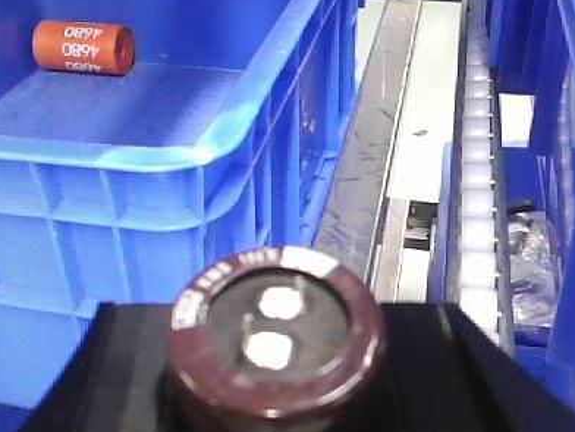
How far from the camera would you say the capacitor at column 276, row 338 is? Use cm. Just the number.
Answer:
9.6
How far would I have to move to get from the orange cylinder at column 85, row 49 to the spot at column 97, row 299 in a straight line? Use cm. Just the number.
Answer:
42.1
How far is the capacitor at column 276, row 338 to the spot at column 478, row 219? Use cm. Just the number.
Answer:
43.4
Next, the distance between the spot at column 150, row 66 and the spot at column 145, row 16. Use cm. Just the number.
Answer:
4.8
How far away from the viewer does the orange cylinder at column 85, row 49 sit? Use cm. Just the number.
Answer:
65.9
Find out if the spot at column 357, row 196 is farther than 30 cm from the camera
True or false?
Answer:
true
